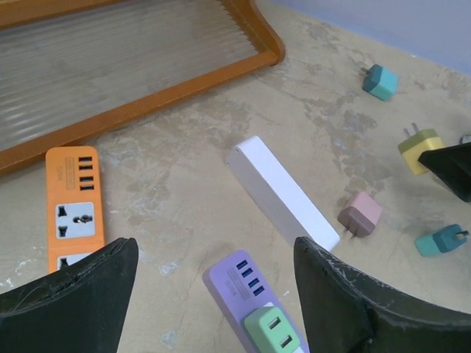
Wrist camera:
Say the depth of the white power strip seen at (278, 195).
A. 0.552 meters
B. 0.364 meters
B
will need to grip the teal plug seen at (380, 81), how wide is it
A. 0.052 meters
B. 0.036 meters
A
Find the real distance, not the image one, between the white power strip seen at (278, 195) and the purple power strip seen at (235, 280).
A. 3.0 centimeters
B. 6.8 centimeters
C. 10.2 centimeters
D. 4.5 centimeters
C
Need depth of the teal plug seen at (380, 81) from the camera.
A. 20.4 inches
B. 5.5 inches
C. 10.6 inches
A
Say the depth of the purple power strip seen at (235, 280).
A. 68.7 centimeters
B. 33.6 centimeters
B
